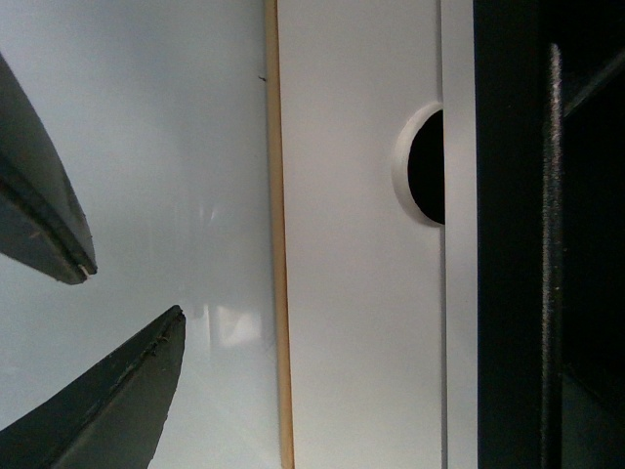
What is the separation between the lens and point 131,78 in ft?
0.562

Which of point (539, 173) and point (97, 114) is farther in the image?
point (97, 114)

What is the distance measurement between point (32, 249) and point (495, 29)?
97mm

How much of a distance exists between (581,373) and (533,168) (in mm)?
43

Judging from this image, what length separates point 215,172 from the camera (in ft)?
0.643

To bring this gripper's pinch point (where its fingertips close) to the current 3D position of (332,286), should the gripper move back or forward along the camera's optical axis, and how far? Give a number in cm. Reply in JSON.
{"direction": "forward", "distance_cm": 6.9}

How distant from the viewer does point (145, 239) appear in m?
0.179

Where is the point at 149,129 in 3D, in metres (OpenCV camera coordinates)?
(-0.074, -0.050, 0.177)

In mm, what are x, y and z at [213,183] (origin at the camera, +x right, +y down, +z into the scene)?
(-50, -28, 196)

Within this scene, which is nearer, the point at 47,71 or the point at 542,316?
the point at 542,316

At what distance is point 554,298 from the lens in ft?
0.223

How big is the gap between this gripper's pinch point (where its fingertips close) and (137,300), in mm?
118

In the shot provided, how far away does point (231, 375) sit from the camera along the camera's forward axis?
0.681 ft

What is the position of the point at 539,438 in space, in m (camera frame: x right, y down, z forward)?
(0.043, 0.038, 0.073)

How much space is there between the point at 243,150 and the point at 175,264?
68 mm

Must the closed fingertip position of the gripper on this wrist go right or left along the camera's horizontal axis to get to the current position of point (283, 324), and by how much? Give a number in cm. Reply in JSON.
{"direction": "left", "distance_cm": 2.3}

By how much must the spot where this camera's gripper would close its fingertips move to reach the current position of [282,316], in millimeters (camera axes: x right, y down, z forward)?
(-24, 19, 108)

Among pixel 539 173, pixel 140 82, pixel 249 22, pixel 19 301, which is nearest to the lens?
pixel 539 173

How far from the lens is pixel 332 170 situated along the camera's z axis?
16.2 centimetres

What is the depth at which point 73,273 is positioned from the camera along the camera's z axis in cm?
7.7

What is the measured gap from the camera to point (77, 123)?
0.527 feet

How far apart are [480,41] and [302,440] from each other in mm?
197

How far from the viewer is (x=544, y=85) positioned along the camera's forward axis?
0.066 m

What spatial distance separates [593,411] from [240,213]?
0.548 ft

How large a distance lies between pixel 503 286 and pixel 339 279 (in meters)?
0.094

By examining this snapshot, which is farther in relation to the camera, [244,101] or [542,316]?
[244,101]

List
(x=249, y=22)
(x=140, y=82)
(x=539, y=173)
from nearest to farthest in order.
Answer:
1. (x=539, y=173)
2. (x=140, y=82)
3. (x=249, y=22)
